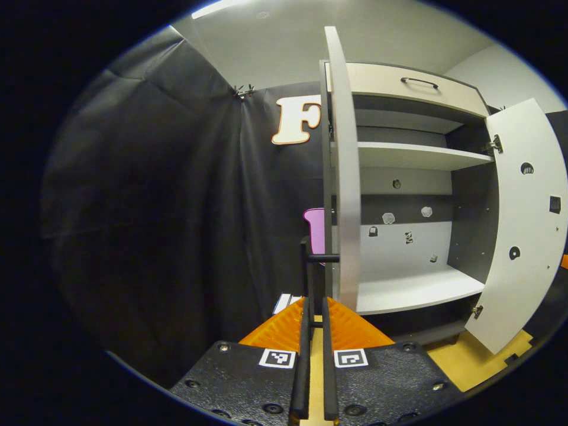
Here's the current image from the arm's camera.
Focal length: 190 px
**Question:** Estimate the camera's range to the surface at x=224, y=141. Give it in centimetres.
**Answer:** ~76.5 cm

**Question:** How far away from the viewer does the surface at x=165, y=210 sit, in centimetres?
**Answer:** ~54.2 cm

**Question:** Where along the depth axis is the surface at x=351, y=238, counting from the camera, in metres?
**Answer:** ~0.128 m

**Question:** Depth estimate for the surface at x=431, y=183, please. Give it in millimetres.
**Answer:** ~513 mm

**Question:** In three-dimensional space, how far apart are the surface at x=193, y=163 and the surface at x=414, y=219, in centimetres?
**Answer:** ~85.6 cm

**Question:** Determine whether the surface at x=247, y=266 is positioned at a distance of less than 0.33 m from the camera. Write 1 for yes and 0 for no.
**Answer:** 0

